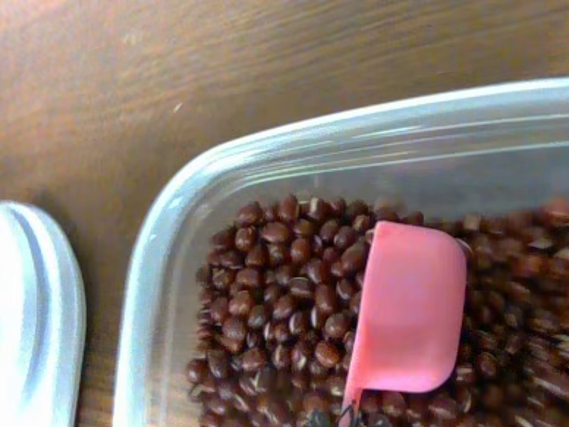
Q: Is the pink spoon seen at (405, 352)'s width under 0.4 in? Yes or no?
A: no
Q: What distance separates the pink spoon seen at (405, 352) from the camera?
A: Roughly 108 mm from the viewpoint.
